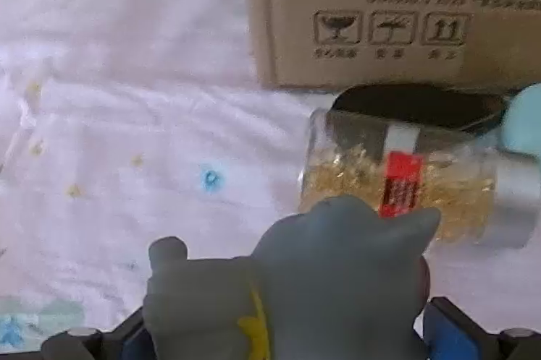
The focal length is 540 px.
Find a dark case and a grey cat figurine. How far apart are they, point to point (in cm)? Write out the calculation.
Dark case: at (418, 108), depth ≈ 24.4 cm
Grey cat figurine: at (302, 314), depth ≈ 12.4 cm
Gap in the image plane ≈ 8.3 cm
Depth gap = 24.4 − 12.4 = 12.0 cm
Straight-line distance = √(gap in the image plane² + depth gap²) = √(8.3² + 12.0²) = 14.6 cm
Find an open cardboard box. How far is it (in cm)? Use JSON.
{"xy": [490, 32], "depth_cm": 22.6}
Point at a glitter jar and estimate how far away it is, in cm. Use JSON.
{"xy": [418, 184], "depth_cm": 18.7}
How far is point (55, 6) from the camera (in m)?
0.303
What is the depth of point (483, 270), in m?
0.210
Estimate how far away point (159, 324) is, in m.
0.117
